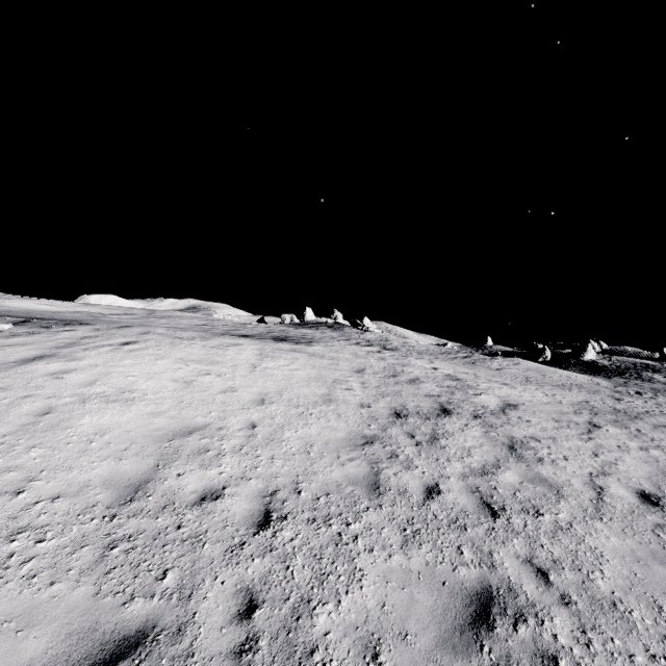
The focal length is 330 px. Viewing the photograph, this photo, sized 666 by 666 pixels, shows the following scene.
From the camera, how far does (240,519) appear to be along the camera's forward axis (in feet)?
16.6

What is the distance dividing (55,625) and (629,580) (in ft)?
24.2

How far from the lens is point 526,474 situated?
25.3 ft

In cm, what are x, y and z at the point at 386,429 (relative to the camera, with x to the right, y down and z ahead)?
(145, 260, 898)

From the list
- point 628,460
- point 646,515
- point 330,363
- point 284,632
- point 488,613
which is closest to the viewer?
point 284,632

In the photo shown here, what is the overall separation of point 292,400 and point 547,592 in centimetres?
677

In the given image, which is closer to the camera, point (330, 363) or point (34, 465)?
point (34, 465)

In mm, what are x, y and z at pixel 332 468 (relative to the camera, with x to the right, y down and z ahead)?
(-11, 2745, 6730)

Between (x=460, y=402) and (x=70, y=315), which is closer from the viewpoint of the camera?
(x=460, y=402)

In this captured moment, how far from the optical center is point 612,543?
18.6 ft

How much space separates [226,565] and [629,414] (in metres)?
18.0

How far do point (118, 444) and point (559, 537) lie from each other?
801 centimetres

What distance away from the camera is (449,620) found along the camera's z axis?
12.9 feet

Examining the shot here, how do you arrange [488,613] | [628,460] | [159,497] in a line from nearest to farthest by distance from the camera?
[488,613] < [159,497] < [628,460]

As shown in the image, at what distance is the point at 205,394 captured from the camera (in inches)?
351

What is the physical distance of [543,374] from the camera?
26.3 meters

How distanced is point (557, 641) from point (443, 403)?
8646mm

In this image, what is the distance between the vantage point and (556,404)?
15.3m

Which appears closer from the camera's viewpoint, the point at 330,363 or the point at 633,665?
the point at 633,665

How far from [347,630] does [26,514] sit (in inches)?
177

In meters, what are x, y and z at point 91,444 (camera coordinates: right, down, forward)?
(-4.43, 2.05, 6.10)

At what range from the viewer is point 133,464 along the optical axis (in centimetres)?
584

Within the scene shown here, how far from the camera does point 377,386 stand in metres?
12.9
